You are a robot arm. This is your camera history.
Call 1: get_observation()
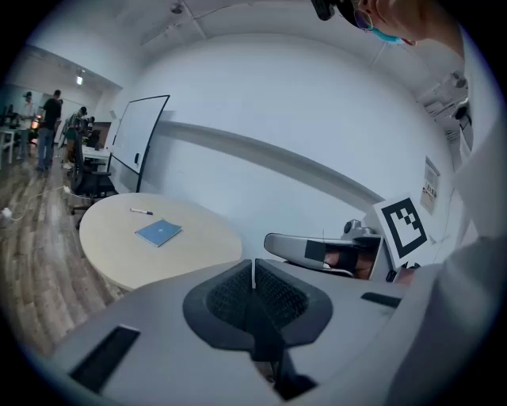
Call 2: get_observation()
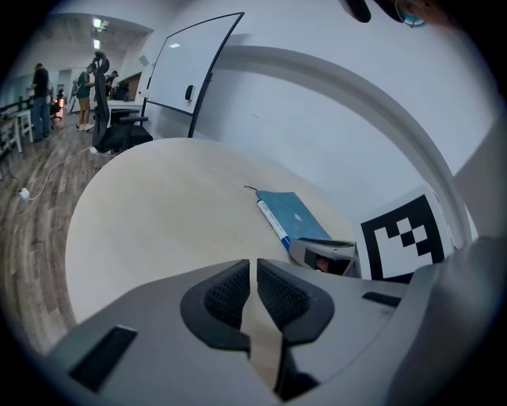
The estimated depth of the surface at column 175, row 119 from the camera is 1223 millimetres.
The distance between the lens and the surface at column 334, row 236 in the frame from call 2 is 325 millimetres.
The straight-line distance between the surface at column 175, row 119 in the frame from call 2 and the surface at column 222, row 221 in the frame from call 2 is 1793 millimetres.
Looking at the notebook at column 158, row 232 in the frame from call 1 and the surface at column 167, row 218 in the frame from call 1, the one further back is the surface at column 167, row 218 in the frame from call 1.
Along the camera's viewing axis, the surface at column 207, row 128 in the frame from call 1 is 1080 millimetres out.
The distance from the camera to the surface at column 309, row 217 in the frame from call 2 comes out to 328 millimetres.
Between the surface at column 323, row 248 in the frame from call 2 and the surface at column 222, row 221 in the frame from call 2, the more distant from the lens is the surface at column 222, row 221 in the frame from call 2.
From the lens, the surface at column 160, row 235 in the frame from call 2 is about 138 millimetres away.
